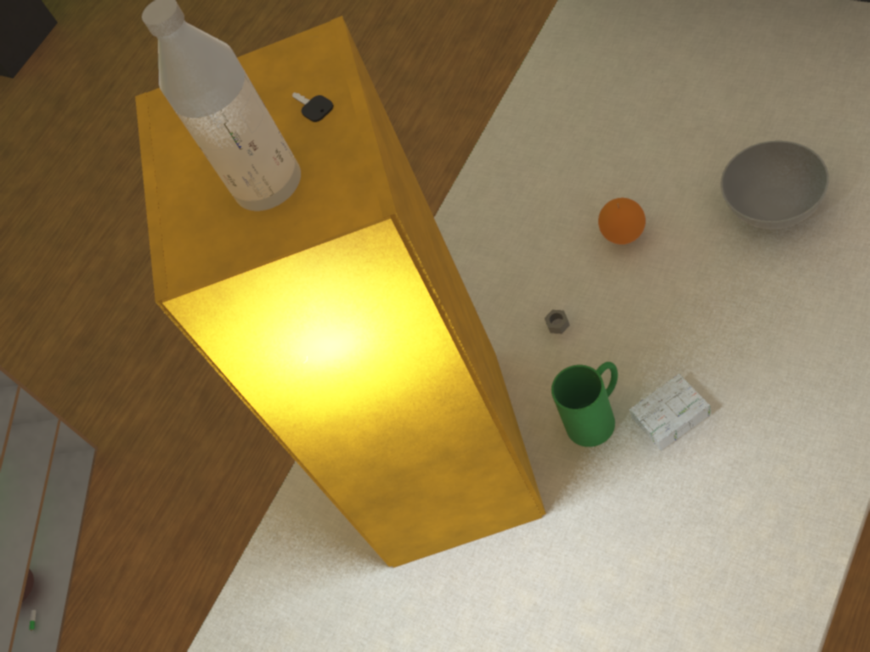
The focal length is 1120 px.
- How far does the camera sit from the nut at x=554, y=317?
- Looks like 170 cm.
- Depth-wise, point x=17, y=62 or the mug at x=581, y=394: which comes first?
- It's the mug at x=581, y=394.
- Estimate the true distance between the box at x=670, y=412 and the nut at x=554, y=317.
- My estimate is 25 cm.
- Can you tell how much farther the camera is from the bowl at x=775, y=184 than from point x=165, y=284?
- 71 cm more distance.
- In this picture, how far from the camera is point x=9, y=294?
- Point x=9, y=294 sits about 302 cm away.
